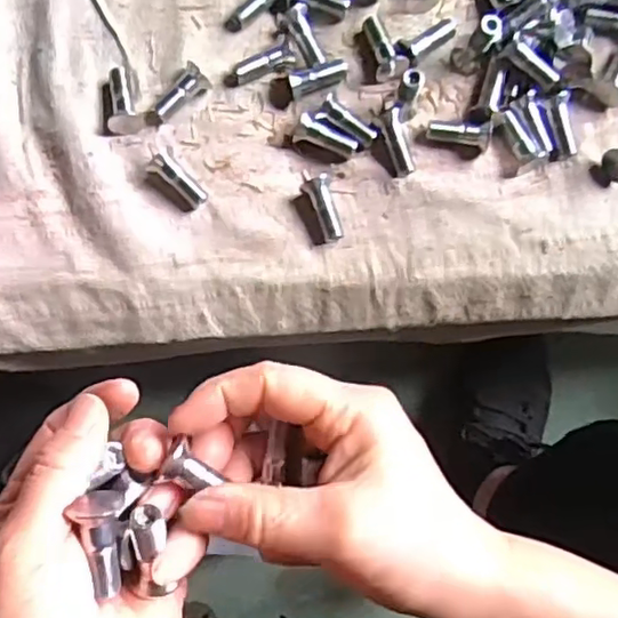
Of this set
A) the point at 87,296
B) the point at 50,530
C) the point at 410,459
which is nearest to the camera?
the point at 50,530

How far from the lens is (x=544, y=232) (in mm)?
411

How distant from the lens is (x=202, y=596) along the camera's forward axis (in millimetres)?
654

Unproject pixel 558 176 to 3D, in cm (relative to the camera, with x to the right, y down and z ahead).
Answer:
(14.4, -7.6, 41.7)

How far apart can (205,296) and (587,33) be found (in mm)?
268

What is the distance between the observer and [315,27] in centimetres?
42.4

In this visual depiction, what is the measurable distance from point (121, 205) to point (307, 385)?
0.643ft

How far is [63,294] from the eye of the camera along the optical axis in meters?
0.382

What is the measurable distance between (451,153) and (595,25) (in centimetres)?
11.1

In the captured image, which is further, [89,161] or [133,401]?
[89,161]

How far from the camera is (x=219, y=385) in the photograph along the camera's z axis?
24.9 centimetres

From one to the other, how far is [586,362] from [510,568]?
49.7 cm

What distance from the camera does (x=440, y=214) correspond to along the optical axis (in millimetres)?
403

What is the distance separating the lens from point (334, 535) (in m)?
0.224

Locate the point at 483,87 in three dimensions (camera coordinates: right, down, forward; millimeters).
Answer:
(100, -127, 415)

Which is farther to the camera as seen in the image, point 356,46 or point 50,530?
point 356,46

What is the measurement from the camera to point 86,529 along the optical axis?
229mm

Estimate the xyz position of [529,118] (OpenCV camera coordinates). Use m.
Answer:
(0.126, -0.109, 0.413)

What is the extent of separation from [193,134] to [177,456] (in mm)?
226

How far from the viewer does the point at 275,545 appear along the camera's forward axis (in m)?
0.228

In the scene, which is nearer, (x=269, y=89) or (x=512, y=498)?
(x=269, y=89)

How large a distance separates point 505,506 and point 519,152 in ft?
0.913

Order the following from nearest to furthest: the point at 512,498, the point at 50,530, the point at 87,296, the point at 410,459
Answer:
the point at 50,530 < the point at 410,459 < the point at 87,296 < the point at 512,498
